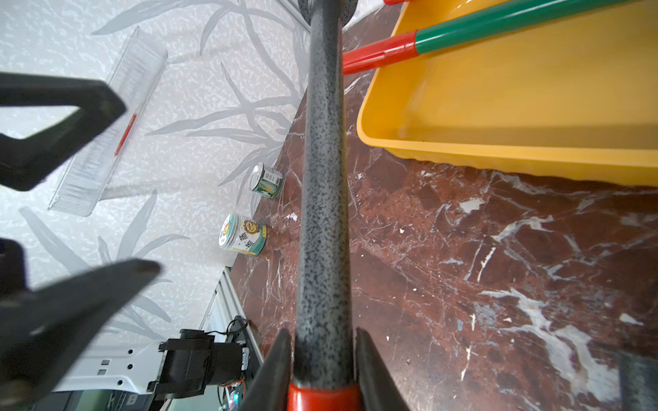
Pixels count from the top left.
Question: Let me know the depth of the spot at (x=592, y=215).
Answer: 16.8 centimeters.

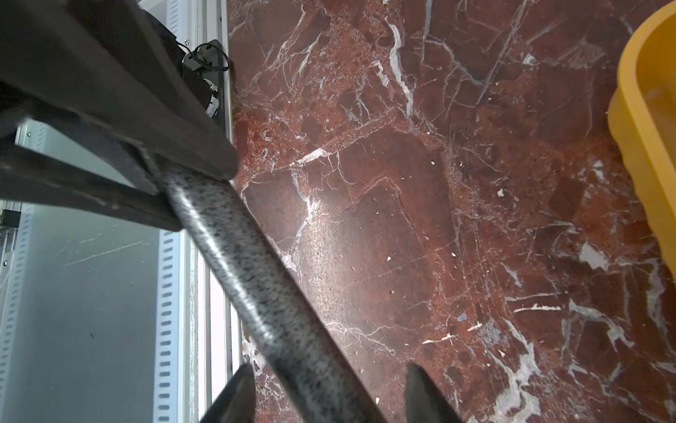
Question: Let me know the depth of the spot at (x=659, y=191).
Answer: 19.6 centimeters.

